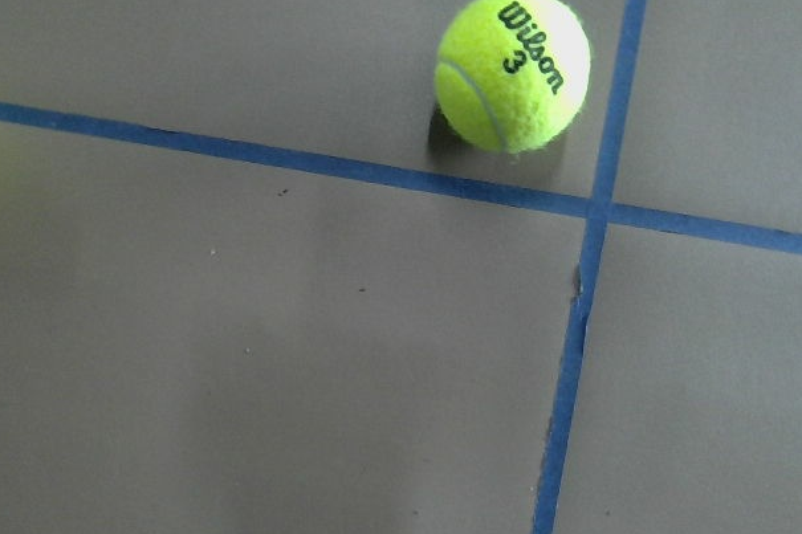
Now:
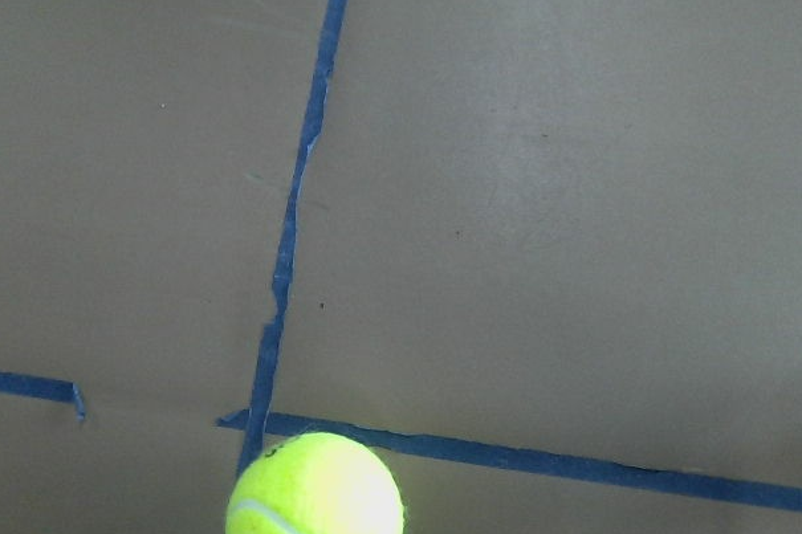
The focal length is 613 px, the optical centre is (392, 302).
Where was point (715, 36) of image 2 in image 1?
out of view
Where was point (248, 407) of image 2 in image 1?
out of view
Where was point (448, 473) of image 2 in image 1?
[10, 132]
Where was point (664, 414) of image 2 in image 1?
[185, 86]
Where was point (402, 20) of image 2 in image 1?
out of view
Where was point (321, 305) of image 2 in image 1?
out of view
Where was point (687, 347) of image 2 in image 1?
[211, 31]
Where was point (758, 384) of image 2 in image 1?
[265, 63]
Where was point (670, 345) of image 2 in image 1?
[197, 28]
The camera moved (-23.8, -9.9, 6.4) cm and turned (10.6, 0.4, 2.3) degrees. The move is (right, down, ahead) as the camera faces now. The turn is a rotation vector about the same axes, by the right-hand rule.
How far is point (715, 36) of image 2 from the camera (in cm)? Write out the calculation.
Same point in image 1: out of view, so can't triangulate
Depth by eye: about 31.0 cm
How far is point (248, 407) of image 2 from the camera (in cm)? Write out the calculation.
Same point in image 1: out of view, so can't triangulate
Depth by eye: about 28.9 cm
